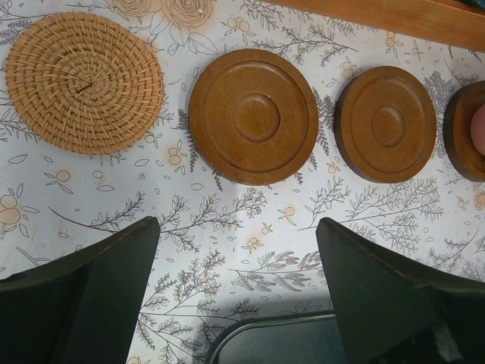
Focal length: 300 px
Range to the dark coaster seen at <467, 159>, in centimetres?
30.3 centimetres
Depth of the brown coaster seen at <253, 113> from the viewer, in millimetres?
239 millimetres
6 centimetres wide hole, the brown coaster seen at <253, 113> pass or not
no
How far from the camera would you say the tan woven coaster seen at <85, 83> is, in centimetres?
20.3 centimetres
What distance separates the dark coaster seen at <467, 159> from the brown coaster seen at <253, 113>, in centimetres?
23.6 centimetres
